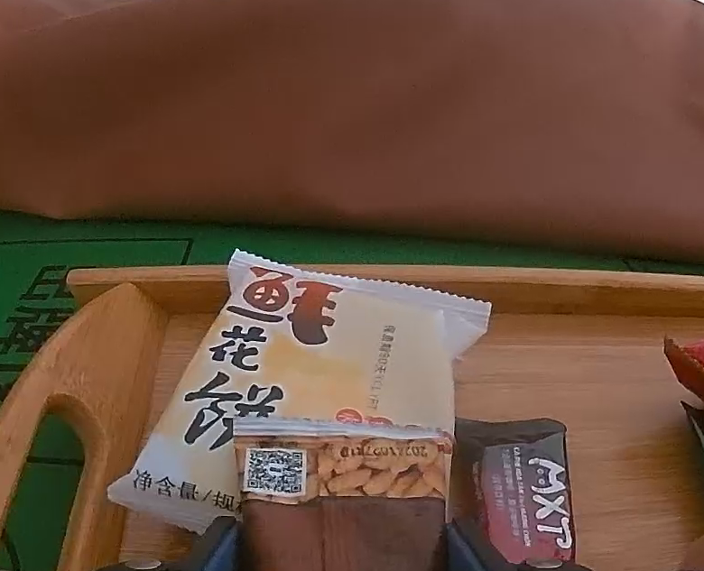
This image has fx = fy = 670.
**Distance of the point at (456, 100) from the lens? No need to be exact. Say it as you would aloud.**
Thirty-six centimetres.

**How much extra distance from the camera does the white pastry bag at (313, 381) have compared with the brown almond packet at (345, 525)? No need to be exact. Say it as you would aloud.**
Five centimetres.

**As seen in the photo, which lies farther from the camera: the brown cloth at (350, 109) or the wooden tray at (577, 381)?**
The brown cloth.

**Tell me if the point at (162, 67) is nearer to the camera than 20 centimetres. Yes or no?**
No.

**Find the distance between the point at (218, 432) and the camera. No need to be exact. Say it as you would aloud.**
Seventeen centimetres.

